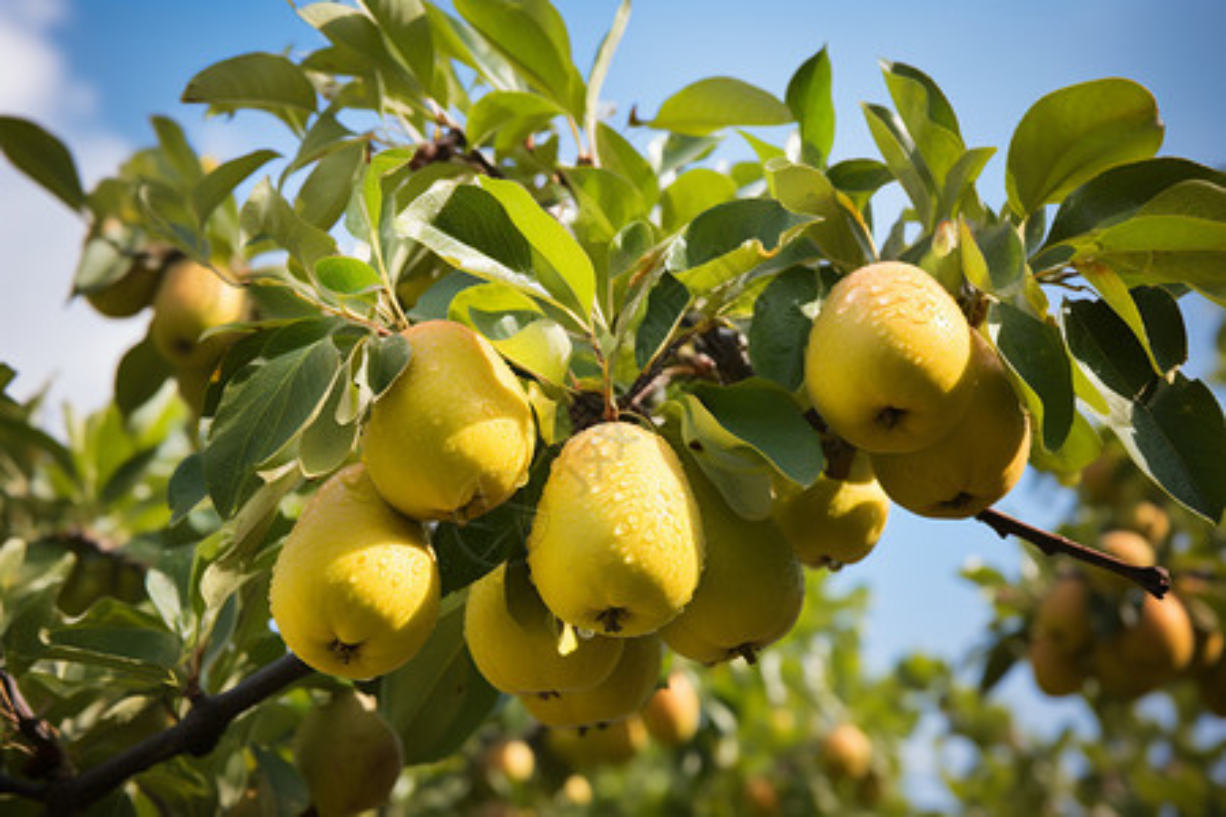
Operator: Estimate the camera's range to the ripe pear at [355, 581].
Robot: Approx. 24.5 in.
Operator: Straight-line distance, the green pear at [450, 428] to the ripe pear at [355, 581]?
Robot: Approx. 2.8 in.
Operator: Tell me the distance from the viewpoint to the green leaf at [265, 415].
Robot: Approx. 25.7 in.
